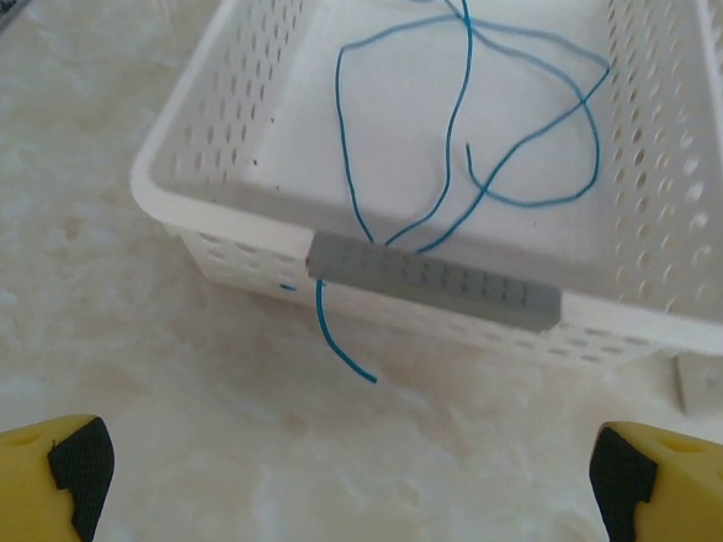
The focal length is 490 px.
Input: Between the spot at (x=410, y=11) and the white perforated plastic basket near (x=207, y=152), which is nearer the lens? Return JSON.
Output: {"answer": "white perforated plastic basket near (x=207, y=152)"}
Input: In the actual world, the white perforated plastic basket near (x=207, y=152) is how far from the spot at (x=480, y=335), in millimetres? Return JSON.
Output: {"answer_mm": 140}
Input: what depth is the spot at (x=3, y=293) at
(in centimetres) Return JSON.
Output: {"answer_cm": 21.7}
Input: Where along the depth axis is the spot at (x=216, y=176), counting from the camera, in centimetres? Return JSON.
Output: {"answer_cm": 21.8}
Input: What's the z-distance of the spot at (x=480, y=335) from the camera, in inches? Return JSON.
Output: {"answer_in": 8.3}
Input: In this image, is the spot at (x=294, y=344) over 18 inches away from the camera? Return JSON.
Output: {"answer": false}
